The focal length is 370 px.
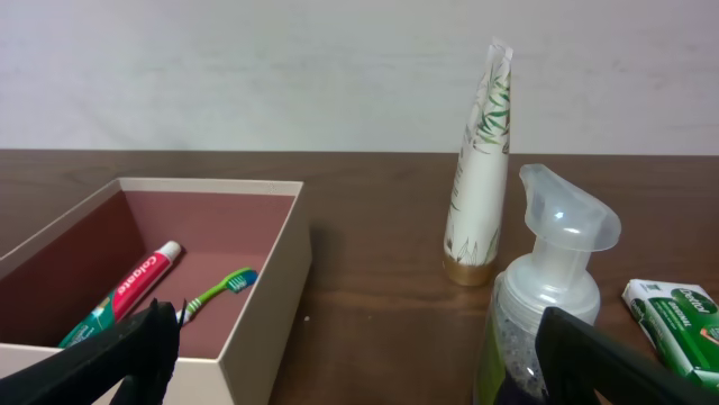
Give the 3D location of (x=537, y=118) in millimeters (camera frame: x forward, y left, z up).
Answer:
(559, -280, 127)

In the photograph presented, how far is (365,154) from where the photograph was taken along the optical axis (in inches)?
23.93

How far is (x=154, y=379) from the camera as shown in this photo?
85mm

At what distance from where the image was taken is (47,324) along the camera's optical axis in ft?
0.923

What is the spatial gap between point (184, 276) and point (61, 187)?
337 mm

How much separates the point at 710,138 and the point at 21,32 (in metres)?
1.078

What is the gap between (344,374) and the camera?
26.8 centimetres

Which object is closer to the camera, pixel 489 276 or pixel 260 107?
pixel 489 276

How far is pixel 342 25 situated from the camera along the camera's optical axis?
51.6 cm

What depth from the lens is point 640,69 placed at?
50.9cm

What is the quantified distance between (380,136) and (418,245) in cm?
25.4

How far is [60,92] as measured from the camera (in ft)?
2.025

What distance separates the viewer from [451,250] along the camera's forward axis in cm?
33.2

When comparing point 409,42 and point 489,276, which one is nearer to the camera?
point 489,276

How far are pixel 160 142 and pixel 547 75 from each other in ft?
2.111

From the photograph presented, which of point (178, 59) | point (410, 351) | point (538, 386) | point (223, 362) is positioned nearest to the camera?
point (538, 386)

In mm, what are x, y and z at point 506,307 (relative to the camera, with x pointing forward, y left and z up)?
(173, -71, -51)
